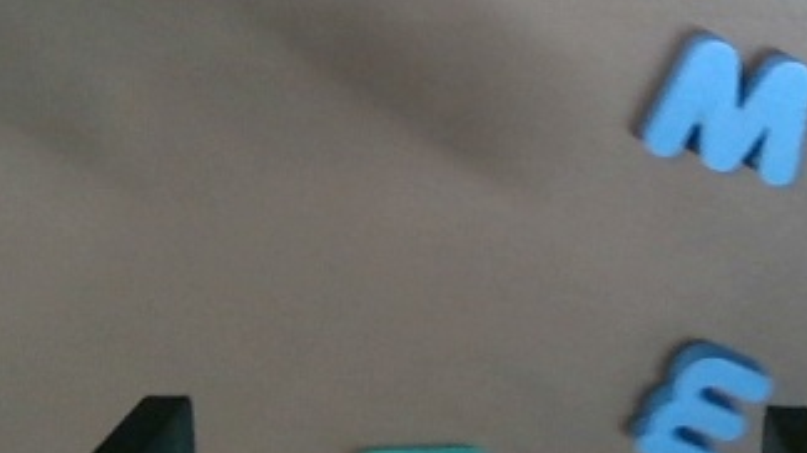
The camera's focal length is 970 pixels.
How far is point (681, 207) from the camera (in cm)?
24.6
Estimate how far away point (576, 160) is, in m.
0.241
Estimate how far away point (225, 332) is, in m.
0.251
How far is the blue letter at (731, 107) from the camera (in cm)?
23.9
